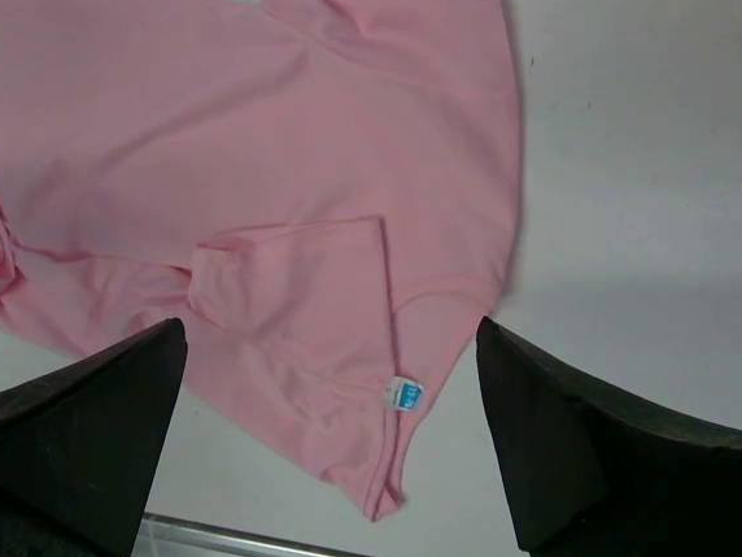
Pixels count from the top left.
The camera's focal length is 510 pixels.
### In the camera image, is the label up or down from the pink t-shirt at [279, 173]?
Down

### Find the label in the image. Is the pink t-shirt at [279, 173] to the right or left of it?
Left

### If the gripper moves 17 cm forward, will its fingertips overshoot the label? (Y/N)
Y

